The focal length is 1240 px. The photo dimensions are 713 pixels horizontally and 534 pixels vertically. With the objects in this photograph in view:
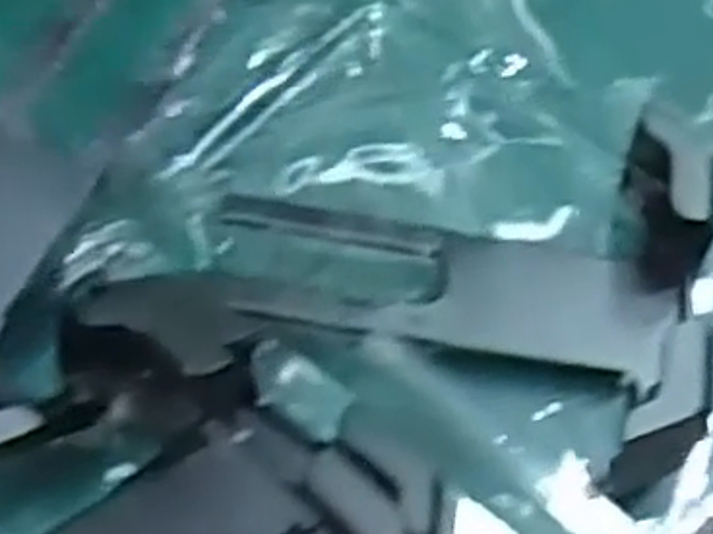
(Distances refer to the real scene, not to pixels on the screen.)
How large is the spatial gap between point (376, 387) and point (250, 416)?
0.098ft

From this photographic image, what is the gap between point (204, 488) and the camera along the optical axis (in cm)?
26.5

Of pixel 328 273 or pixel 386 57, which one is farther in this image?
pixel 386 57

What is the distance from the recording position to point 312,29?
1.169ft

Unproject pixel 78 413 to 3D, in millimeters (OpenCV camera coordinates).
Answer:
(-60, 32, 273)

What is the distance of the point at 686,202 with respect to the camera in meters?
0.283

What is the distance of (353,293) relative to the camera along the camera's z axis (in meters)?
0.293

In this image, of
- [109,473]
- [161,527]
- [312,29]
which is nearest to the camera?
[161,527]

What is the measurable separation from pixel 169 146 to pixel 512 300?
100mm

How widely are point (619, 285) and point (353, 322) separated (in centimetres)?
6.7

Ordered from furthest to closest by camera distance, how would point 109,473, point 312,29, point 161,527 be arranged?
point 312,29 → point 109,473 → point 161,527

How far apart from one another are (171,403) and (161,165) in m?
0.078

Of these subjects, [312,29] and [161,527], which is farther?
[312,29]

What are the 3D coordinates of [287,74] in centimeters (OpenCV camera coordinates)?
(-1.9, -5.4, 35.1)

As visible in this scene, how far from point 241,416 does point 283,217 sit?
0.182 feet

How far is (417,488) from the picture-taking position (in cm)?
24.8

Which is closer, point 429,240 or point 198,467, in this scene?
point 198,467

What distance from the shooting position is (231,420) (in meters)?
0.272

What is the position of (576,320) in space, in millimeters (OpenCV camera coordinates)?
(53, 13, 296)

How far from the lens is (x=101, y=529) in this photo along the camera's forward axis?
10.02 inches

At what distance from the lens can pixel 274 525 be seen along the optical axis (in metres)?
0.262

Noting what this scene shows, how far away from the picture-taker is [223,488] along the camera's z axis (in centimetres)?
26.4

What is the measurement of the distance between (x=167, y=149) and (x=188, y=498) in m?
0.103
